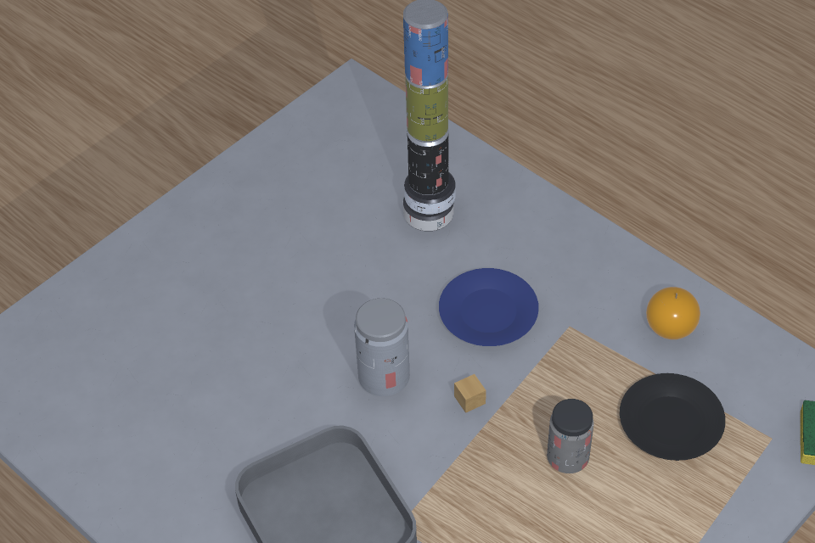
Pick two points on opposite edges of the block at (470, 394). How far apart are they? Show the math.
Real span ~ 4.8 cm
Opposite edges: (463, 379), (477, 408)
Span in pixels = sqrt((477 - 463)**2 + (408 - 379)**2) = 32 px
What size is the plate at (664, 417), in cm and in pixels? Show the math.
Real span ~ 15.5 cm
Opposite edges: (620, 417), (724, 417)
Span in pixels = 724 - 620 = 104 px
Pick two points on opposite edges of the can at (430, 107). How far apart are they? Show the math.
Real span ~ 6.3 cm
Opposite edges: (406, 108), (447, 107)
Span in pixels = sqrt((447 - 406)**2 + (108 - 107)**2) = 41 px
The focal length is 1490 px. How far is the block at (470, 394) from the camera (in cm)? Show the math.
Depth = focal length * real span / span in pixels = 1490 * 4.8 / 32 = 223.5 cm
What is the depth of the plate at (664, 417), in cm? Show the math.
Depth = focal length * real span / span in pixels = 1490 * 15.5 / 104 = 222.1 cm
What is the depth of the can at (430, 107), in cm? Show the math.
Depth = focal length * real span / span in pixels = 1490 * 6.3 / 41 = 229.0 cm
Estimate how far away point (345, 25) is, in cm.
381.1
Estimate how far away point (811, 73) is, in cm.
365.6
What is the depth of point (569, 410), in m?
2.110
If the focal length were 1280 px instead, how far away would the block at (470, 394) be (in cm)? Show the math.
Depth = focal length * real span / span in pixels = 1280 * 4.8 / 32 = 192.0 cm
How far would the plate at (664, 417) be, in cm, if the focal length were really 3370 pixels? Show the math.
Depth = focal length * real span / span in pixels = 3370 * 15.5 / 104 = 502.3 cm
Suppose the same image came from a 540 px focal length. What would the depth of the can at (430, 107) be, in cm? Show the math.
Depth = focal length * real span / span in pixels = 540 * 6.3 / 41 = 83.0 cm
